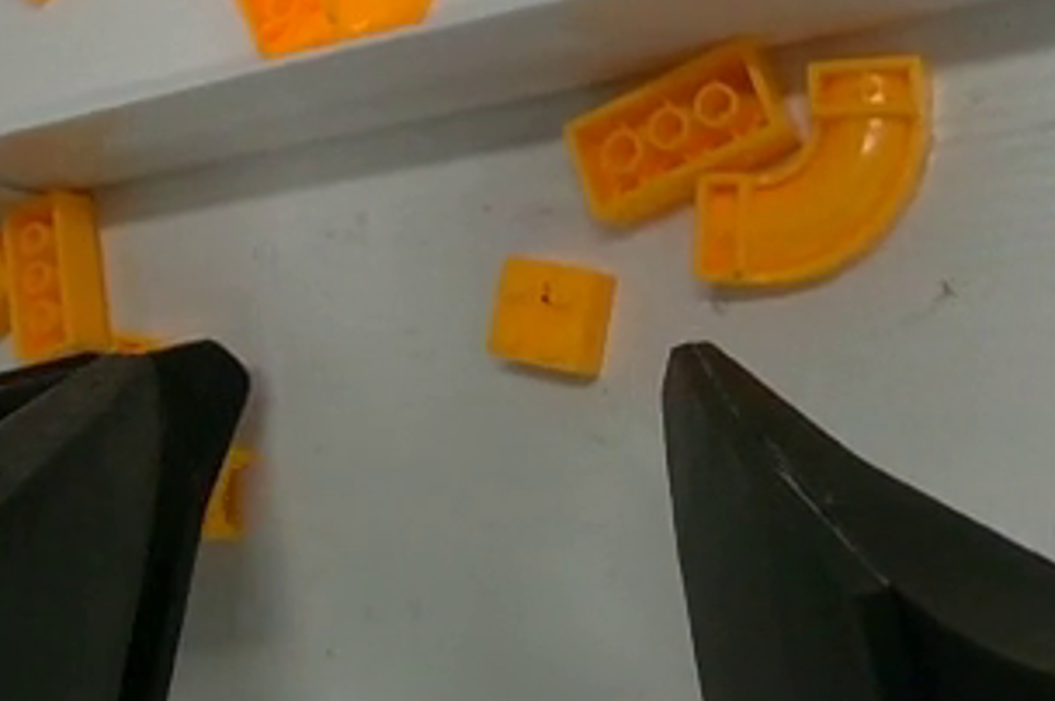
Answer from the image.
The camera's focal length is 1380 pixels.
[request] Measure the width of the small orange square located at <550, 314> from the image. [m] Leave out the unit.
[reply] 0.018
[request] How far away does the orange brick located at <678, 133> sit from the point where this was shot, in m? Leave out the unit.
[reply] 0.207
